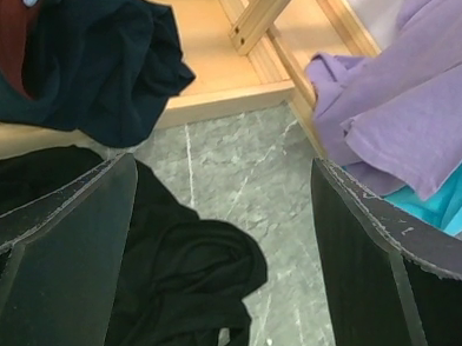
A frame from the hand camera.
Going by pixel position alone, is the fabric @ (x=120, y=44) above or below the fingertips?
Above.
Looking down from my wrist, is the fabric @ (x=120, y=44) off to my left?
Yes.
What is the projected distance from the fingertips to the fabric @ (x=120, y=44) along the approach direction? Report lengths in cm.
26.8 centimetres.
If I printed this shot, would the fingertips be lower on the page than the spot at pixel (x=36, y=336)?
No.
